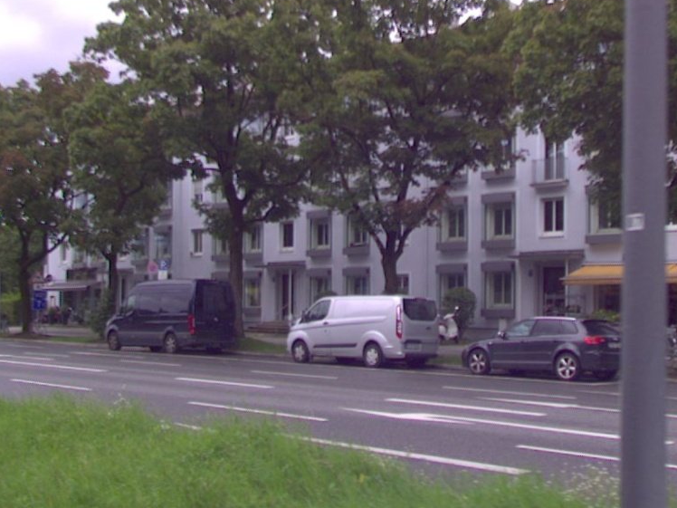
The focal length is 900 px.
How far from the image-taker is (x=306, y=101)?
28.2 meters

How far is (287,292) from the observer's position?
46.6 m

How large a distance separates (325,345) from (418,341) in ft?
9.54

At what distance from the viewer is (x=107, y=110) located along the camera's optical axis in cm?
3185

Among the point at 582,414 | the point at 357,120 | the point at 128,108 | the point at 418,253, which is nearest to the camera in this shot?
the point at 582,414

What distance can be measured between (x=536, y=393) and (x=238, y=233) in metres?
19.0

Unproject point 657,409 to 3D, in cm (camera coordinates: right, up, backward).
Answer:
(500, -236, -1377)

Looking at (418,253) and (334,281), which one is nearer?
(418,253)

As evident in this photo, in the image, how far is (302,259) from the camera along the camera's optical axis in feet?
146

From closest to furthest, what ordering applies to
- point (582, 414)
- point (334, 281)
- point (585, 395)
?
point (582, 414) → point (585, 395) → point (334, 281)

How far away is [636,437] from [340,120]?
1972 centimetres

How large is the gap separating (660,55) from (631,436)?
7.79m

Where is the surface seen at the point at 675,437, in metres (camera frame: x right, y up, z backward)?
(3.95, -2.09, -10.31)

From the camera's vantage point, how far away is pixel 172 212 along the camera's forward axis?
52755 mm

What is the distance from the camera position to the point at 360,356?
24.7 meters

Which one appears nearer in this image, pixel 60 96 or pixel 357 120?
pixel 357 120

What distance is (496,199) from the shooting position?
118ft

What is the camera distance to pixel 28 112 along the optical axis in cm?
4658

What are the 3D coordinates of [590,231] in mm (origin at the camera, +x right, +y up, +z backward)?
(9411, 831, -33181)

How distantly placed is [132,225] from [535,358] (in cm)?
2467

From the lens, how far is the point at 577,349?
19932 millimetres

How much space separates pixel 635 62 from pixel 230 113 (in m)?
29.2
